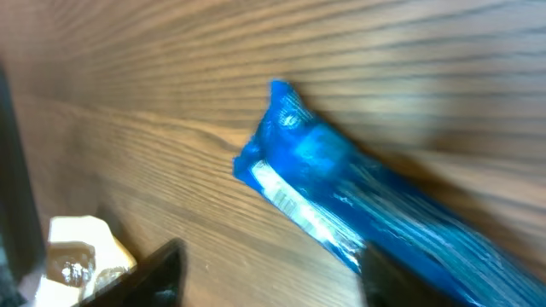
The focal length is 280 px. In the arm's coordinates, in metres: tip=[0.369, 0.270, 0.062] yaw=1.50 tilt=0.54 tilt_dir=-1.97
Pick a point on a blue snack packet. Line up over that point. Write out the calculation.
Blue snack packet: at (351, 203)
Where the gripper would land: (312, 208)
Offset right in the image ≈ 0.017 m
Offset up in the image ≈ 0.005 m
Image right, in the arm's axes = (cos(yaw), sin(yaw)) = (cos(1.50), sin(1.50)) = (0.071, 0.997)
Image up, in the arm's axes = (-sin(yaw), cos(yaw)) = (-0.997, 0.071)
Move = offset right × image right + offset up × image up = 0.017 × (0.071, 0.997) + 0.005 × (-0.997, 0.071) = (-0.004, 0.017) m
Target = tip + move = (0.369, 0.270) + (-0.004, 0.017) = (0.365, 0.287) m
Distance to move = √((-0.004)² + 0.017²) = 0.017 m
Already lined up (within 0.02 m)? 0.017 < 0.02, so yes
